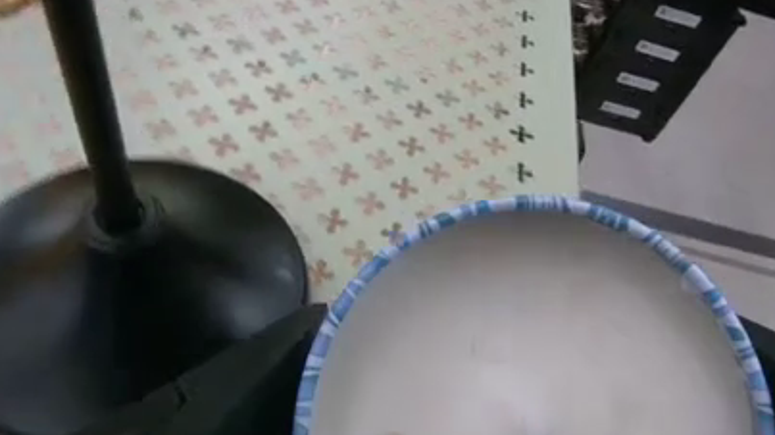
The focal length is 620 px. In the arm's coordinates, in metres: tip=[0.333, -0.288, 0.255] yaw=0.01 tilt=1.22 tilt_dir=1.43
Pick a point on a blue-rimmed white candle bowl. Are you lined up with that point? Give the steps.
Blue-rimmed white candle bowl: pixel (531, 395)
Going straight down, the gripper lands at: (512, 337)
Gap right in the picture ≈ -0.002 m
Gap up in the picture ≈ -0.017 m
Picture right, in the arm's axes = (cos(yaw), sin(yaw)) = (cos(0.01), sin(0.01)) = (1.000, 0.010)
Picture up, in the arm's axes = (-sin(yaw), cos(yaw)) = (-0.010, 1.000)
Move = gap right × picture right + gap up × picture up = -0.002 × (1.000, 0.010) + (-0.017) × (-0.010, 1.000) = (-0.002, -0.017) m
New position = tip + move = (0.333, -0.288) + (-0.002, -0.017) = (0.331, -0.305) m
Distance to move = √((-0.002)² + (-0.017)²) = 0.017 m
Lined up (within 0.02 m)? 0.017 < 0.02, so yes
